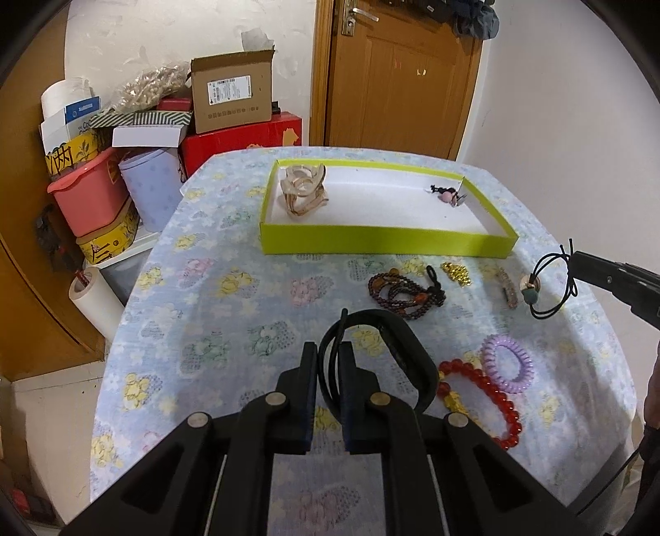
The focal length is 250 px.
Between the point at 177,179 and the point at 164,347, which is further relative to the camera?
the point at 177,179

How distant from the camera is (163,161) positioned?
0.531 m

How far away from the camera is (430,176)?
1.046ft

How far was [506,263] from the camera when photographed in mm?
242

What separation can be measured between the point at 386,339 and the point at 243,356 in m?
0.092

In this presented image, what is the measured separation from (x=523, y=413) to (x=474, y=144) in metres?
1.549

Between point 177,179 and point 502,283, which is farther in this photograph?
point 177,179

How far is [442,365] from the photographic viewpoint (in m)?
0.155

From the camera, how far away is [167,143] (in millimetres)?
491

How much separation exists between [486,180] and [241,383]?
540 mm

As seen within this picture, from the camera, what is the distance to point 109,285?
0.629m

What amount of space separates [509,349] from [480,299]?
54mm

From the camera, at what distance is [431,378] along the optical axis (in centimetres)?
10.8

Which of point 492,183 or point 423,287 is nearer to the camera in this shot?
point 423,287

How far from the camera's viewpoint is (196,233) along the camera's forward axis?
9.42 inches

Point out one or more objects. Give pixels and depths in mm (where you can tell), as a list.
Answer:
- thin black hair tie [545, 289]
- counter [215, 297]: 187 mm
- lime-green tray [388, 241]: 217 mm
- black band [406, 363]

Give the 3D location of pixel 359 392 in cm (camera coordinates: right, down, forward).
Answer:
(1.2, 3.9, 8.3)

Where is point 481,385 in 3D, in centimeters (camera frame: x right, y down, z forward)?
(11.0, 7.3, 14.5)
